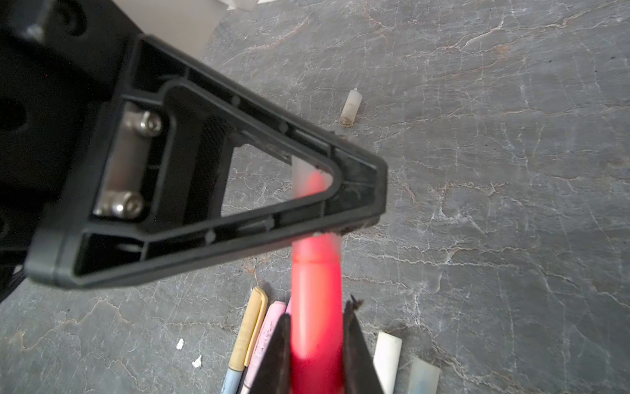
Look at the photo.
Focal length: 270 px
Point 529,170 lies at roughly 19.3 cm from the camera.
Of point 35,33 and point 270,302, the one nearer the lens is point 35,33.
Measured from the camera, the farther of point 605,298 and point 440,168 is point 440,168.
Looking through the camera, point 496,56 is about 24.1 cm away.
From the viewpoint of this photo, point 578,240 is 16.7 cm away.
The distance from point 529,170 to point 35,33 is 25.3 cm.
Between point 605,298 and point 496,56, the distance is 19.4 cm.
